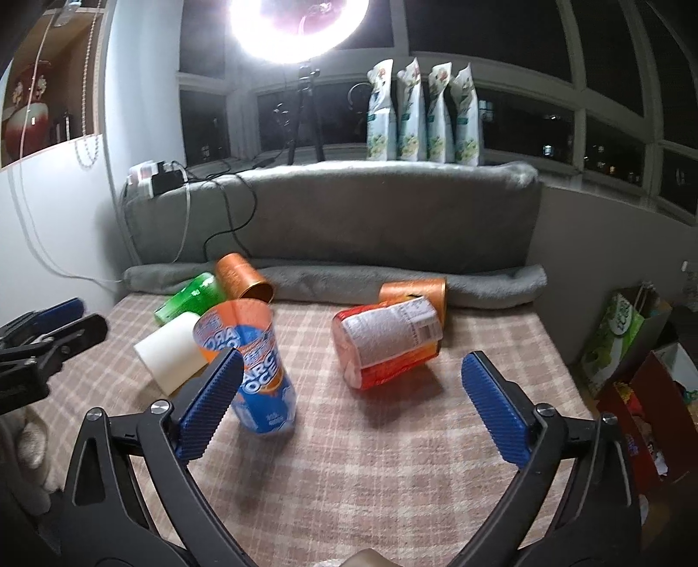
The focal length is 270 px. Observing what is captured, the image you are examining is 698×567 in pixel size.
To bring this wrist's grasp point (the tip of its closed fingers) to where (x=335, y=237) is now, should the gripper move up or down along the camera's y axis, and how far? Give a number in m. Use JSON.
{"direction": "up", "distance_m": 0.098}

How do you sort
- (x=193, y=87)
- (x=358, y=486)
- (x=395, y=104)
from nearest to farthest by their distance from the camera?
(x=358, y=486)
(x=395, y=104)
(x=193, y=87)

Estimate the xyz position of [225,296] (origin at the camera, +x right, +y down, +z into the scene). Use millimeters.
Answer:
(-188, 32, 374)

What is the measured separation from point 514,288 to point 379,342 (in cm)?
24.6

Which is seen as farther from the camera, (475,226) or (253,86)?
(253,86)

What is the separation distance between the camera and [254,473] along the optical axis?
0.604 ft

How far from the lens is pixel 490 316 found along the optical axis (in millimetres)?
359

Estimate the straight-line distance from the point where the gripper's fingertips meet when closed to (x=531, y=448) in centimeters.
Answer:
9.3

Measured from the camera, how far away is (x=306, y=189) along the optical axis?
1.294 feet

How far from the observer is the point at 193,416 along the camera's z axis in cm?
6.6

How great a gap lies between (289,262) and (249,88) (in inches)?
40.07

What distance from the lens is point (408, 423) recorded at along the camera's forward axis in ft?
0.758

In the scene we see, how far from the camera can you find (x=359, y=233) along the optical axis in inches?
16.45

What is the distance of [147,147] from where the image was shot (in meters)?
0.522

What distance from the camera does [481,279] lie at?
370 mm

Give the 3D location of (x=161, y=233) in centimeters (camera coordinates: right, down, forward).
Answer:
(-40.8, -9.0, 47.0)

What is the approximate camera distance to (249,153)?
3.540 feet

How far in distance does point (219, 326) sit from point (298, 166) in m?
0.307

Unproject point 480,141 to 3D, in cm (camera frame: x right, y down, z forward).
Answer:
(26.7, -27.5, 45.6)

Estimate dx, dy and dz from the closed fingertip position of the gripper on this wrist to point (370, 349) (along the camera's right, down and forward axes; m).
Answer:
(0.016, 0.030, 0.105)

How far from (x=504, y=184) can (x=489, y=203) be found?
0.040 meters

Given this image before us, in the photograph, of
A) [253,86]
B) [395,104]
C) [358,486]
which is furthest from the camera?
[253,86]

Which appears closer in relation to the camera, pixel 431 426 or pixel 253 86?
pixel 431 426

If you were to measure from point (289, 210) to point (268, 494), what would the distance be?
1.261 ft

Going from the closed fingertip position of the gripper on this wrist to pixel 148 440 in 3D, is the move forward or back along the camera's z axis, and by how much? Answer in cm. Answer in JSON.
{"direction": "back", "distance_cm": 8.2}

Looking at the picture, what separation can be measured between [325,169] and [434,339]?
284 millimetres
